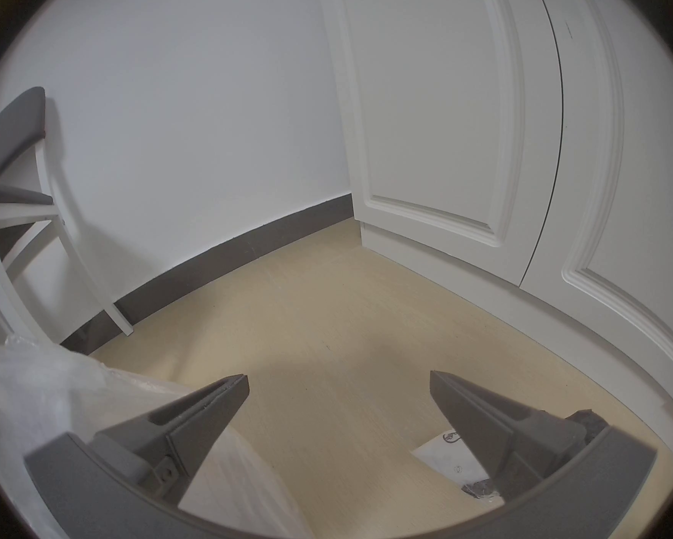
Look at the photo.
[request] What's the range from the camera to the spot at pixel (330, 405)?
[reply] Approximately 23.6 cm.
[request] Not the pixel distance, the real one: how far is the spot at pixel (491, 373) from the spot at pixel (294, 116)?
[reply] Approximately 75.6 cm.
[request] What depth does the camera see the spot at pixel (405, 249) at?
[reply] Approximately 43.1 cm.
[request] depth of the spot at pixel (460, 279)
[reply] Approximately 33.6 cm.
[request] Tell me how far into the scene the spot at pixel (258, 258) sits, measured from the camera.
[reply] Approximately 61.4 cm.
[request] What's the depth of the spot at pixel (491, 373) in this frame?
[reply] Approximately 22.3 cm.
